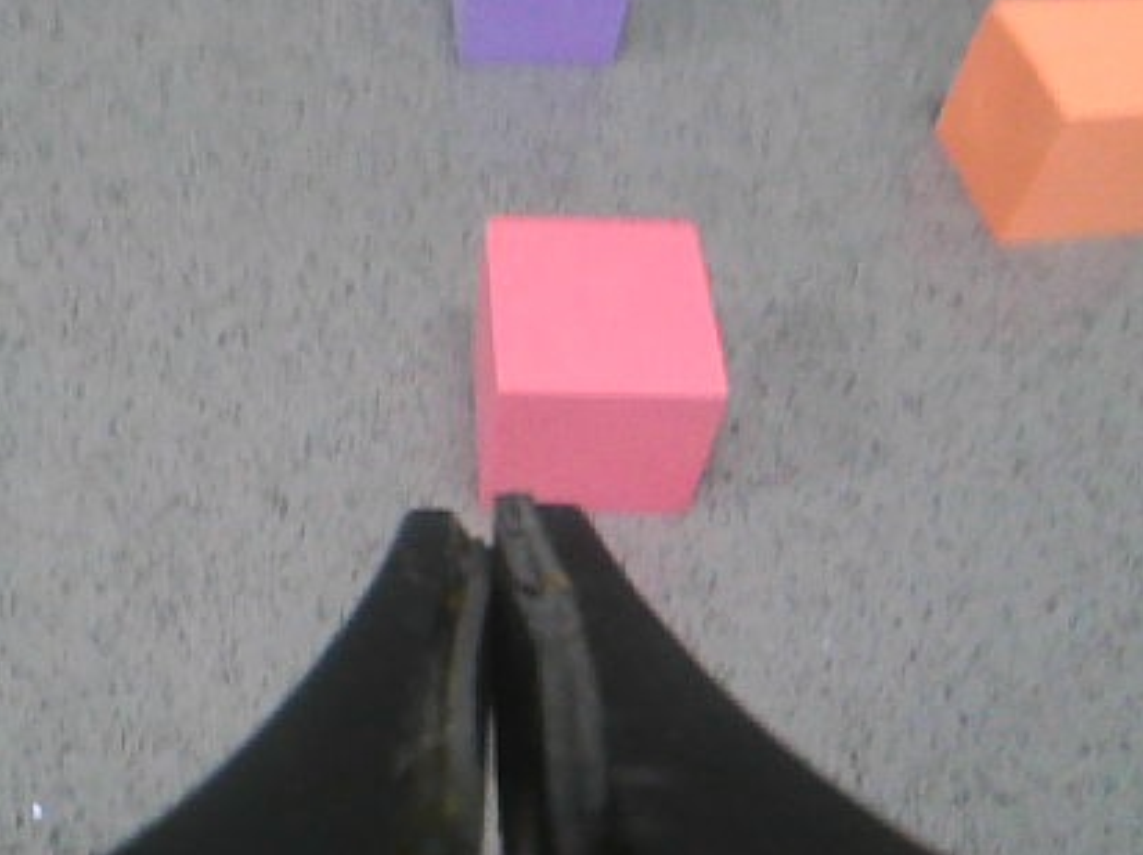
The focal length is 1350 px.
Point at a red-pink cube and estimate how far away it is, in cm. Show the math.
Position in the image: (599, 352)
Edges: (600, 219), (600, 510)
Size in the image = 510 - 219 = 291 px
Real size: about 8.3 cm
Distance from the camera = focal length * real size / size in the image = 1350 * 8.3 / 291 = 38.5 cm
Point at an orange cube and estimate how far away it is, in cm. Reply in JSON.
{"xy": [1083, 103], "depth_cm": 43.5}
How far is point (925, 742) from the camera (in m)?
0.35
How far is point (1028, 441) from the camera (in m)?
0.42
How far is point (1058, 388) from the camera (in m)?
0.44
